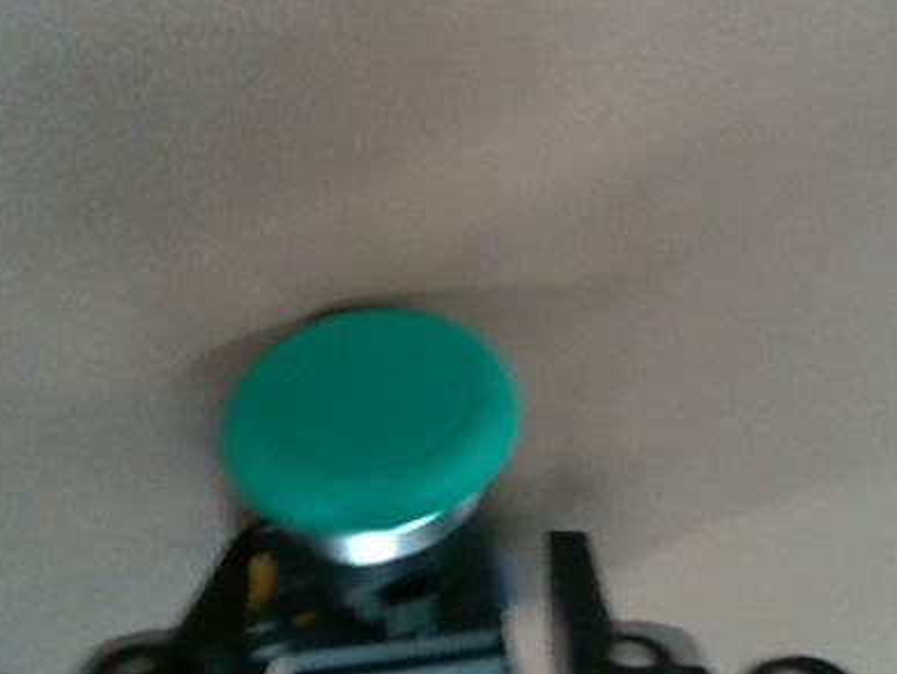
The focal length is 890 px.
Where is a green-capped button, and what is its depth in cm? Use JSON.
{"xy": [373, 419], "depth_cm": 11.4}
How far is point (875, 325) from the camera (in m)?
0.149
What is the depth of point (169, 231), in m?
0.124
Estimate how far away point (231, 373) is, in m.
0.136
